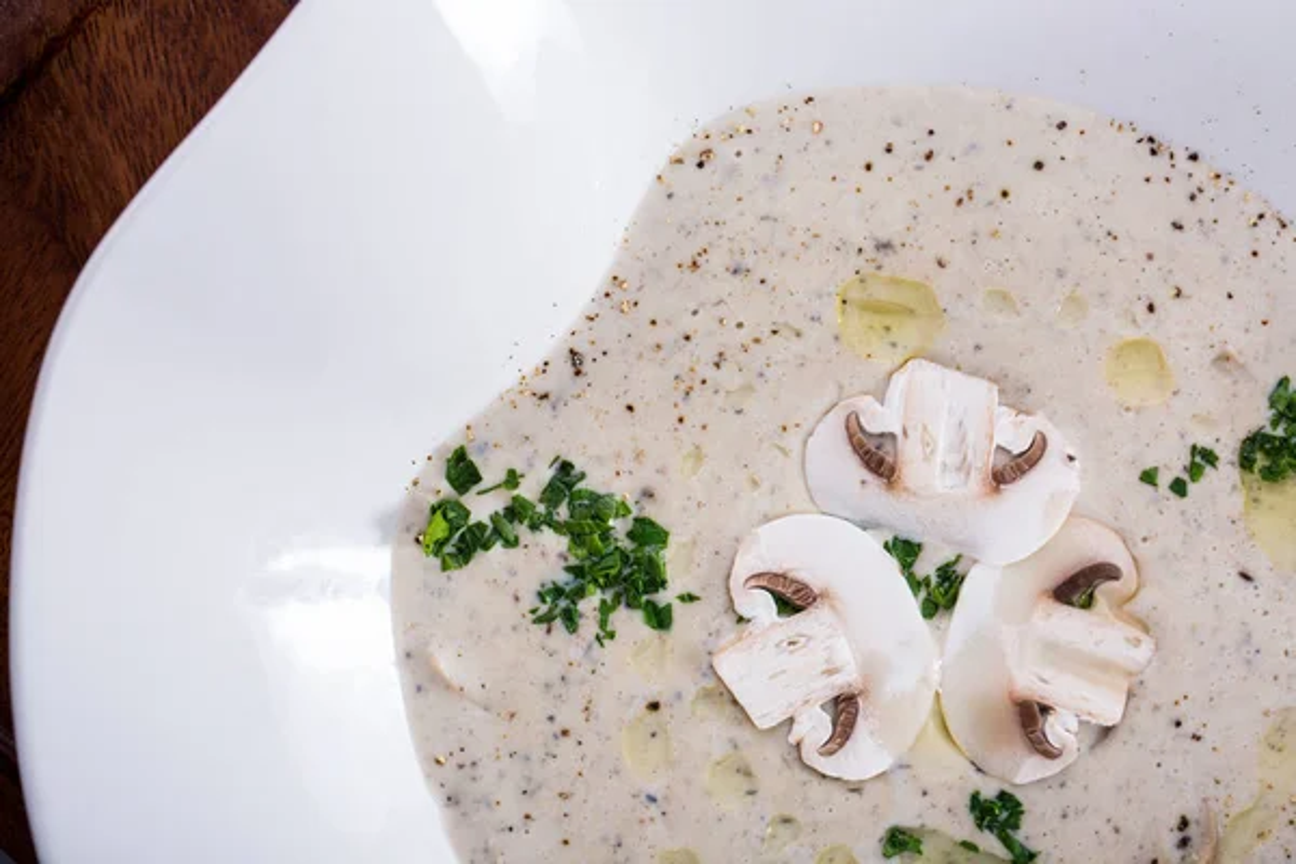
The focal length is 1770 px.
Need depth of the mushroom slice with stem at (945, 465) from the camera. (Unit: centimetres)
27.0 centimetres.

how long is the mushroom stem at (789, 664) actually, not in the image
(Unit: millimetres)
20 millimetres.

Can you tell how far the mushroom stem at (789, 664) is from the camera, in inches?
10.6 inches.

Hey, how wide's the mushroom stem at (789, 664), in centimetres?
1.4 centimetres.

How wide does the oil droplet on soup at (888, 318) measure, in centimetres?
1.6 centimetres.

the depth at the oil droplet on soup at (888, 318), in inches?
10.8 inches.

